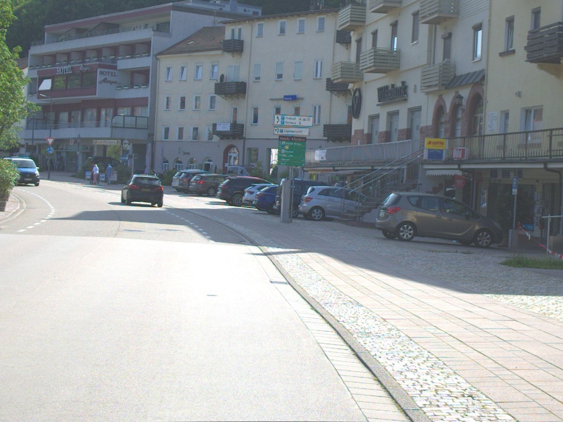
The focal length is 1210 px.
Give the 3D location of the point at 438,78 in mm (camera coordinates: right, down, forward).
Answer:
(7375, -6195, 56771)

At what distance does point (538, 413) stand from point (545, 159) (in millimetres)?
29901

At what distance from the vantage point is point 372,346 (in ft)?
40.0

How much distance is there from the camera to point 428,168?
169 ft

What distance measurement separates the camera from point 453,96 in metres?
55.4

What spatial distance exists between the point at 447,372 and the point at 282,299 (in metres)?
7.37

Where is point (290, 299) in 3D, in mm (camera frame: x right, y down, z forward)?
(135, 1292, 17691)

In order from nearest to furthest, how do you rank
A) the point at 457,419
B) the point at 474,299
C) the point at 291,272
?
the point at 457,419 < the point at 474,299 < the point at 291,272

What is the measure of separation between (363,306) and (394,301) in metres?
0.82

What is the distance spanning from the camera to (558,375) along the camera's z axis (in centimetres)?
1042

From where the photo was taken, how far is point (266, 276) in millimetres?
22186

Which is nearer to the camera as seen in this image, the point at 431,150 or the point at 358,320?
the point at 358,320

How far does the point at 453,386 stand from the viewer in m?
9.71

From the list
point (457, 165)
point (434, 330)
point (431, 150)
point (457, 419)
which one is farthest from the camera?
point (431, 150)

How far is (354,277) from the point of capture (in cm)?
2276

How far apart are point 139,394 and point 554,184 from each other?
117 ft

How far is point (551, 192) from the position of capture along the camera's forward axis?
4325cm

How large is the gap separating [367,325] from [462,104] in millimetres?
40985

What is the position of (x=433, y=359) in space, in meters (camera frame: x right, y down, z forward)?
(1.43, 1.38, 11.33)

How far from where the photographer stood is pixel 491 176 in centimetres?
4706

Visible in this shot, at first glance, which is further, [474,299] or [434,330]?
[474,299]

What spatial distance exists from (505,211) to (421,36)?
15091 millimetres

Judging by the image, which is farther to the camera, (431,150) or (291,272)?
(431,150)
